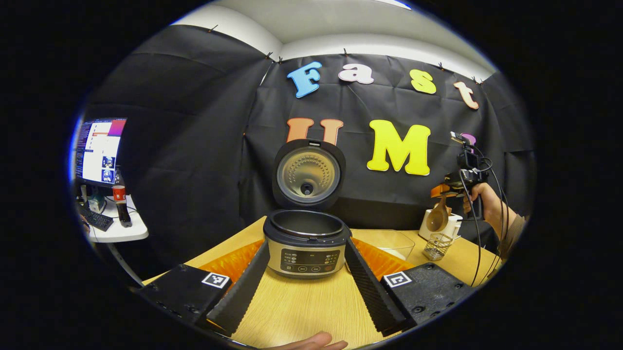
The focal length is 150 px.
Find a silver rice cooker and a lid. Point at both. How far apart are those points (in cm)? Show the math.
Silver rice cooker: at (305, 234), depth ≈ 27.8 cm
Lid: at (310, 162), depth ≈ 42.1 cm
Difference across the image ≈ 17.1 cm
Depth difference = 42.1 - 27.8 = 14.3 cm
Distance = sqrt(difference across the image^2 + depth difference^2) = sqrt(17.1^2 + 14.3^2) = 22.3 cm
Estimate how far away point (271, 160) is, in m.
0.78
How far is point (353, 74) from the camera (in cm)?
70.8
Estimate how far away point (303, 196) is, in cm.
44.6
